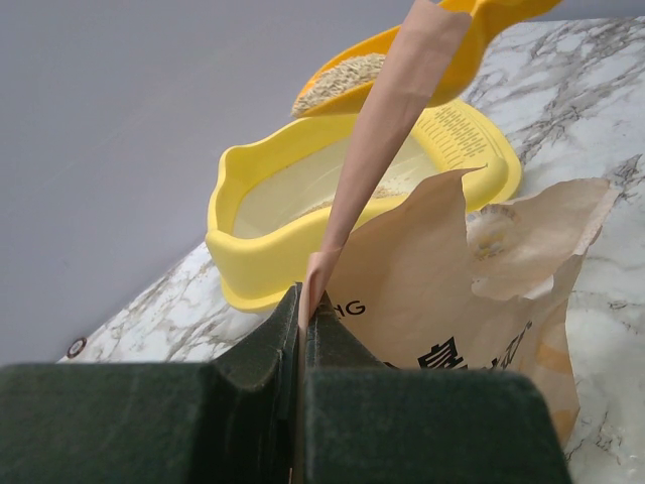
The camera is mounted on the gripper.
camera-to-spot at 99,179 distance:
62 centimeters.
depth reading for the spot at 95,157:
61 centimeters.
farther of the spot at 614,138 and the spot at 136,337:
The spot at 136,337.
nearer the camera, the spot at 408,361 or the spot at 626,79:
The spot at 408,361.
